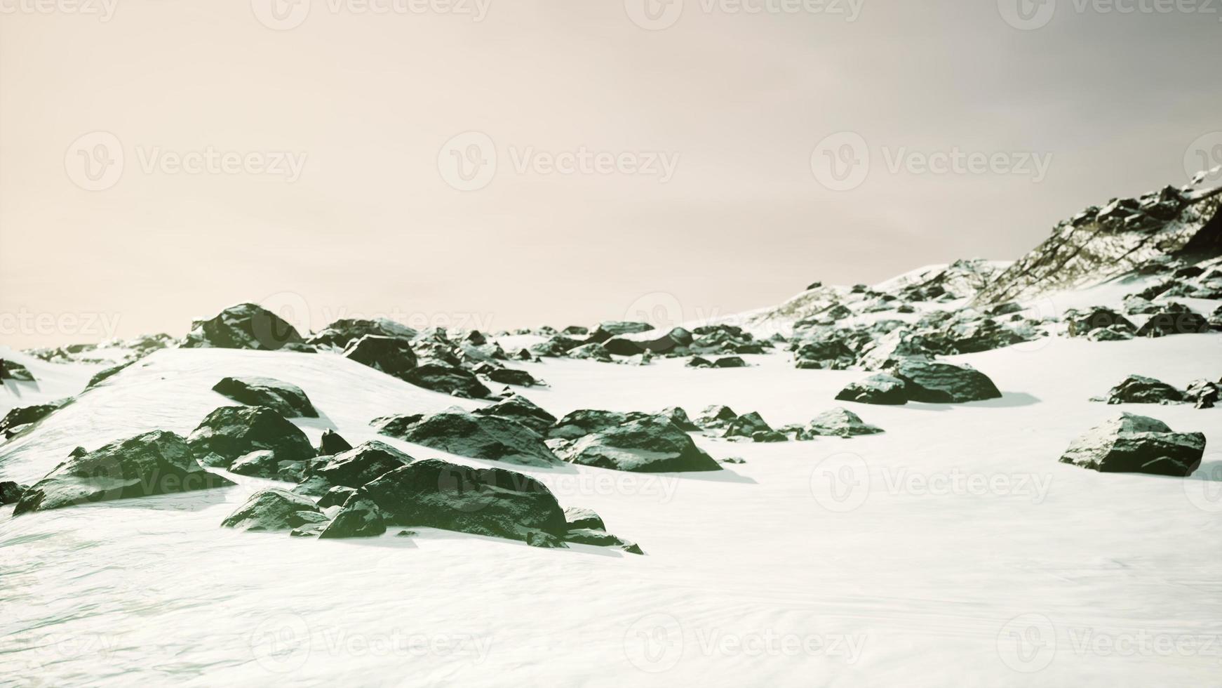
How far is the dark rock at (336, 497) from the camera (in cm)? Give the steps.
Edge pixels: (317, 504), (355, 490)
True size ≈ 40.6 cm
Size in pixels = √((355 − 317)² + (504 − 490)²) = 40 px
Focal length ≈ 650 px
Distance = focal length × true size / size in pixels = 650 × 40.6 / 40 = 659.8 cm
